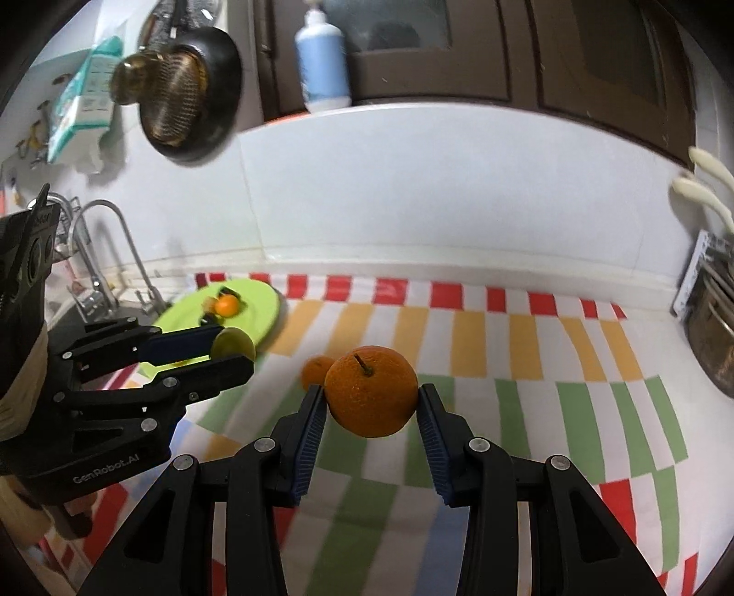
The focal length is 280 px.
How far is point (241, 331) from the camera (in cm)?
15.6
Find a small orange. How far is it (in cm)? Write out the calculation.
Position in the image: (317, 370)
Edge pixels: (305, 390), (323, 355)
Apparent size = √((323 − 305)² + (390 − 355)²) = 39 px
Physical size ≈ 3.6 cm
Depth = focal length × physical size ÷ apparent size = 280 × 3.6 ÷ 39 = 25.8 cm
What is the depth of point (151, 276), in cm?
49.8
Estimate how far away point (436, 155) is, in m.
0.29
